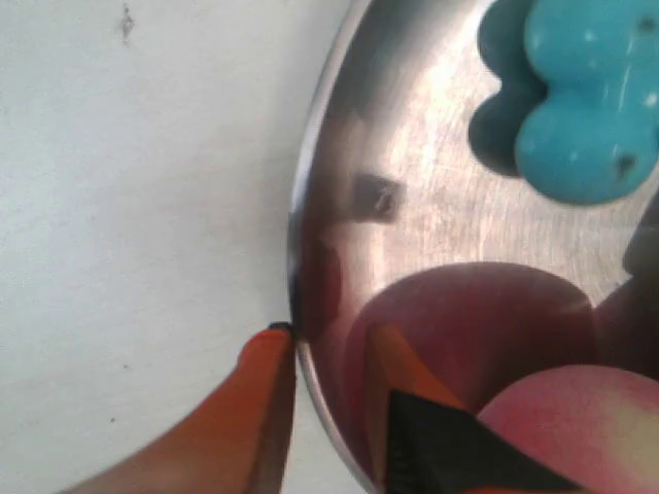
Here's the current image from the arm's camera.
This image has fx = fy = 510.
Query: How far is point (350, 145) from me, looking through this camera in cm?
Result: 12.8 centimetres
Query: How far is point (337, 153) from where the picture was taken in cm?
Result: 12.7 centimetres
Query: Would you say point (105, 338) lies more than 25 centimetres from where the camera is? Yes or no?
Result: no
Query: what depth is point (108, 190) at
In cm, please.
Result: 12.7 centimetres
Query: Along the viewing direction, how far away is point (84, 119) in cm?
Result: 12.2 centimetres
